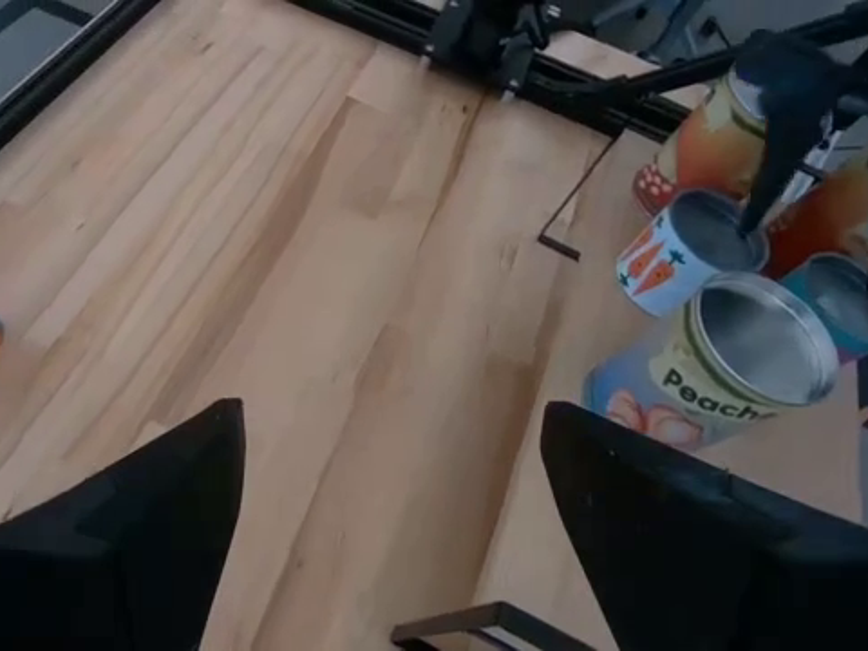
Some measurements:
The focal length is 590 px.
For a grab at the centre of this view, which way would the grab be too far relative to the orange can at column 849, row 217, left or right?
Left.
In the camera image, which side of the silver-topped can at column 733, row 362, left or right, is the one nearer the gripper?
Left.
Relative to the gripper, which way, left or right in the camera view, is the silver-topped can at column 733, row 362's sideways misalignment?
Right.
